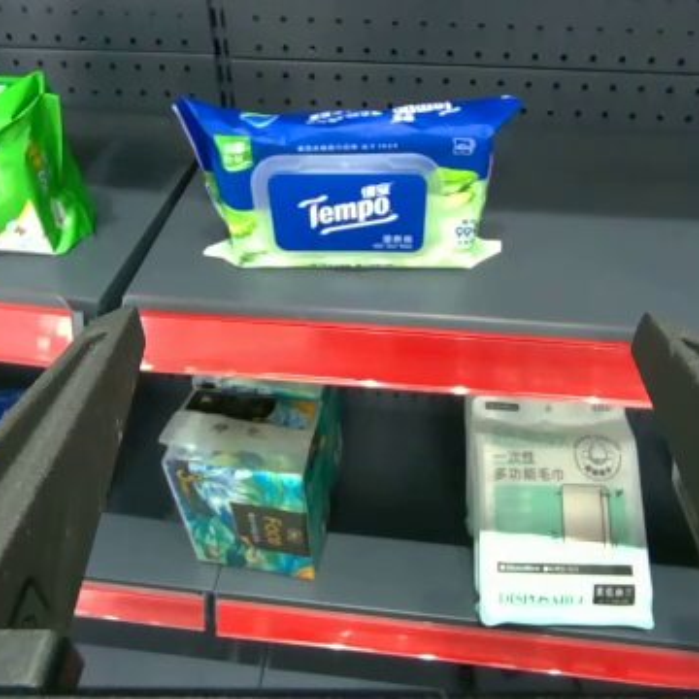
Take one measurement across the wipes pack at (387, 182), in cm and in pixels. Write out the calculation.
Actual size ~ 17.2 cm
Edges: (207, 184), (488, 182)
Size in the image = sqrt((488 - 207)**2 + (184 - 182)**2) = 281 px
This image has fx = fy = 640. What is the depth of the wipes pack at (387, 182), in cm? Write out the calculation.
Depth = focal length * actual size / size in the image = 640 * 17.2 / 281 = 39.2 cm
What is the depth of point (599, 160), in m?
0.543
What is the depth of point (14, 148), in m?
0.379
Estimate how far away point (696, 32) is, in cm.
52.5
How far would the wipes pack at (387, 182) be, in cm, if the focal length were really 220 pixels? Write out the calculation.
Depth = focal length * actual size / size in the image = 220 * 17.2 / 281 = 13.5 cm
